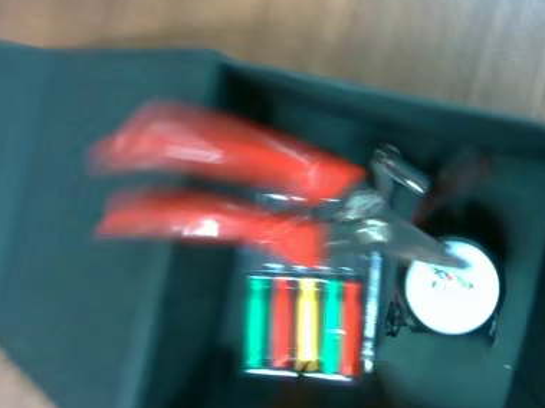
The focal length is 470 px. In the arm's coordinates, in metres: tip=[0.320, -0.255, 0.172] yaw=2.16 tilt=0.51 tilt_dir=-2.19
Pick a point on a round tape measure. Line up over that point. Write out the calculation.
Round tape measure: at (452, 293)
Spot straight below the gripper: (400, 282)
Offset right in the picture: about 0.028 m
Offset up in the picture: about -0.002 m
Picture right, in the arm's axes = (cos(yaw), sin(yaw)) = (cos(2.16), sin(2.16)) = (-0.556, 0.831)
Picture up, in the arm's axes = (-sin(yaw), cos(yaw)) = (-0.831, -0.556)
Move = offset right * picture right + offset up * picture up = 0.028 * (-0.556, 0.831) + (-0.002) * (-0.831, -0.556) = (-0.014, 0.024) m
Goal = tip + move = (0.320, -0.255) + (-0.014, 0.024) = (0.306, -0.231) m
Distance to move = sqrt((-0.014)^2 + 0.024^2) = 0.028 m
Already lined up (within 0.02 m)? 0.028 >= 0.02, so no
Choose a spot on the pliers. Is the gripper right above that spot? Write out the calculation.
Pliers: at (180, 138)
Spot straight below the gripper: (400, 282)
Offset right in the picture: about -0.069 m
Offset up in the picture: about 0.062 m
Picture right, in the arm's axes = (cos(yaw), sin(yaw)) = (cos(2.16), sin(2.16)) = (-0.556, 0.831)
Picture up, in the arm's axes = (-sin(yaw), cos(yaw)) = (-0.831, -0.556)
Move = offset right * picture right + offset up * picture up = -0.069 * (-0.556, 0.831) + 0.062 * (-0.831, -0.556) = (-0.013, -0.092) m
Goal = tip + move = (0.320, -0.255) + (-0.013, -0.092) = (0.307, -0.347) m
Distance to move = sqrt((-0.013)^2 + (-0.092)^2) = 0.093 m
Lined up (within 0.02 m)? 0.093 >= 0.02, so no
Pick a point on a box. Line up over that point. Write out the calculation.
Box: at (104, 313)
Spot straight below the gripper: (400, 282)
Offset right in the picture: about -0.144 m
Offset up in the picture: about -0.014 m
Picture right, in the arm's axes = (cos(yaw), sin(yaw)) = (cos(2.16), sin(2.16)) = (-0.556, 0.831)
Picture up, in the arm's axes = (-sin(yaw), cos(yaw)) = (-0.831, -0.556)
Move = offset right * picture right + offset up * picture up = -0.144 * (-0.556, 0.831) + (-0.014) * (-0.831, -0.556) = (0.092, -0.112) m
Goal = tip + move = (0.320, -0.255) + (0.092, -0.112) = (0.412, -0.367) m
Distance to move = sqrt(0.092^2 + (-0.112)^2) = 0.145 m
Already lined up (within 0.02 m)? 0.145 >= 0.02, so no
